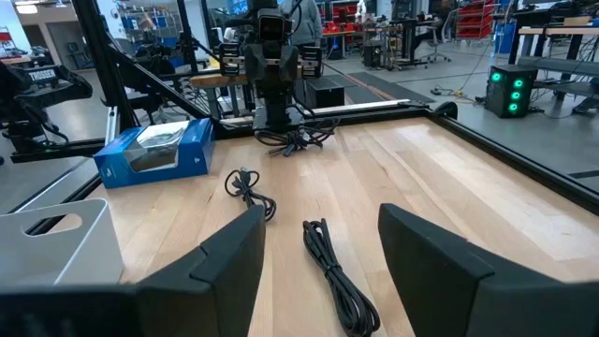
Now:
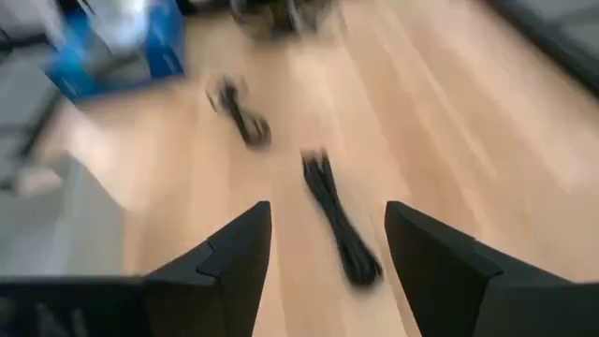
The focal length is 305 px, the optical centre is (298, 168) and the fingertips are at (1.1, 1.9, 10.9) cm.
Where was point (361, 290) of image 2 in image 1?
out of view
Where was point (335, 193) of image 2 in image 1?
[332, 251]
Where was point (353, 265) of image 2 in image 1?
[349, 310]
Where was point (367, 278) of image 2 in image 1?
[362, 326]
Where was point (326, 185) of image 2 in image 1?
[324, 246]
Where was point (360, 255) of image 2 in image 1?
[356, 301]
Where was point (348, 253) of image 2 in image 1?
[344, 300]
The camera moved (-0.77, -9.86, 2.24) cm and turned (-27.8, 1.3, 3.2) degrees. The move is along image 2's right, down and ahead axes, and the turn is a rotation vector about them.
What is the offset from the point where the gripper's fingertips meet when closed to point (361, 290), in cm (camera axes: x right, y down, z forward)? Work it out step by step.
In image 1: out of view, so can't triangulate
Depth by eye ≈ 27.3 cm
Right of the camera = (x - centre x) · depth / focal length = (361 - 298) · 27.3 / 305 = 5.6 cm
Down from the camera = (y - centre y) · depth / focal length = (290 - 168) · 27.3 / 305 = 10.9 cm
From the fingertips = (right, down, depth) - fingertips = (5.6, 10.9, 27.3) - (1.1, 1.9, 10.9) = (4.5, 9.0, 16.4) cm
Between the fingers? no
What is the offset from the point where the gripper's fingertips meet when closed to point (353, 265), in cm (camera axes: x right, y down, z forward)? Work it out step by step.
In image 1: (349, 310)
Lens distortion: small
Corrected for the turn = (349, 310) rotated by (27.8, -1.3, -3.2) degrees = (341, 150)
Shift in y = 150 - 265 = -115 px
Pixels from centre = 150 - 168 = -18 px
Depth = (focal length · move down - pixels from centre · move ahead) / shift = (305 · (-9.86) - (-18) · 2.24) / (-115) = (-3007.3 - (-40.32)) / (-115) = -2966.98 / (-115) = 25.8 cm
Right of the camera = (x - centre x) · depth / focal length = (353 - 298) · 25.8 / 305 = 4.7 cm
Down from the camera = (y - centre y) · depth / focal length = (265 - 168) · 25.8 / 305 = 8.2 cm
From the fingertips = (right, down, depth) - fingertips = (4.7, 8.2, 25.8) - (1.1, 1.9, 10.9) = (3.6, 6.3, 14.9) cm
Between the fingers? no
